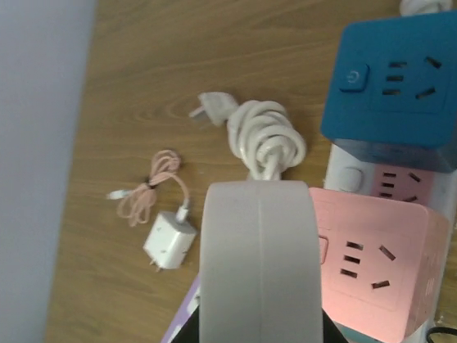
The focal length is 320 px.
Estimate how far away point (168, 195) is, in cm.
35.8
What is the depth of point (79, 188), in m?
0.477
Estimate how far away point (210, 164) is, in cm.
32.6
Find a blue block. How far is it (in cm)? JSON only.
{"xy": [400, 78], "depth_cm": 14.2}
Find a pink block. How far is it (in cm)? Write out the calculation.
Position in the image: (379, 265)
Endpoints: (361, 331), (381, 198)
Apparent span = sqrt((381 - 361)^2 + (331 - 198)^2) = 134 px
Real span: about 5.8 cm
Distance from the camera = focal length * real span / apparent span = 320 * 5.8 / 134 = 13.9 cm
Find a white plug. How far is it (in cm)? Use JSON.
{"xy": [169, 240], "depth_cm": 30.7}
